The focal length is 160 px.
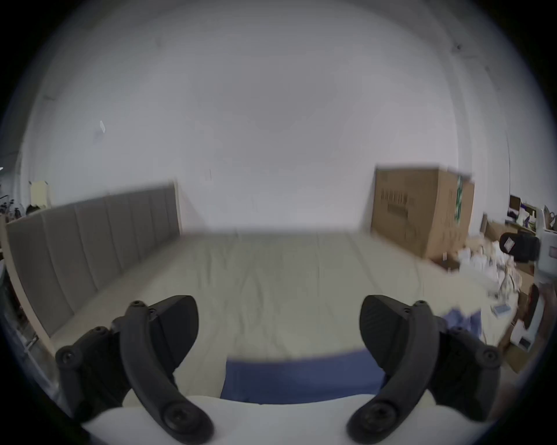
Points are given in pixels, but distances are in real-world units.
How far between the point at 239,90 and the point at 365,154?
106.7 cm

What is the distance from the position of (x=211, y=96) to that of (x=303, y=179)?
96.2 centimetres

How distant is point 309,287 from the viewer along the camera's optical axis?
577 mm

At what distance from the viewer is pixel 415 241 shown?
2.453 ft

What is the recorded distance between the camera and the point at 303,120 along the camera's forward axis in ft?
3.345

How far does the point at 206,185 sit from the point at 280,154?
22.78 inches

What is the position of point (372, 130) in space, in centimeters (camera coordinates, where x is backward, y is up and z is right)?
(-103.6, 73.5, 73.7)

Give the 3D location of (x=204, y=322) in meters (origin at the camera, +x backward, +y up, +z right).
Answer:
(-0.384, -0.283, -0.212)

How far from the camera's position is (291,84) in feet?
3.080

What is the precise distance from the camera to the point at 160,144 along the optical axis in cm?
100.6

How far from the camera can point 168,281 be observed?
22.15 inches

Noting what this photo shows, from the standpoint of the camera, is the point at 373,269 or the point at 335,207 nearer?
the point at 373,269

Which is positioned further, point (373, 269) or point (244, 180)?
point (244, 180)

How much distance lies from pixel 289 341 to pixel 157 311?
393 mm

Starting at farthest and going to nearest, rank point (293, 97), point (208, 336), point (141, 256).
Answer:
point (293, 97), point (141, 256), point (208, 336)

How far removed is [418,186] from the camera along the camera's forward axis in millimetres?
712

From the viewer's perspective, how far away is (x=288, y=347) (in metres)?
0.323

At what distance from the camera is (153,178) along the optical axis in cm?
106.3

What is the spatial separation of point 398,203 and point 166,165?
1715 millimetres

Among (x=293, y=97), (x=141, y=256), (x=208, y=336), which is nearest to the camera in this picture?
(x=208, y=336)

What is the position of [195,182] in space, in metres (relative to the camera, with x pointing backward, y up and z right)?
(-1.096, 0.305, -0.617)

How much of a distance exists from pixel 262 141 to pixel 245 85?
487 millimetres

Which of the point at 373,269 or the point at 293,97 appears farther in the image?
the point at 293,97
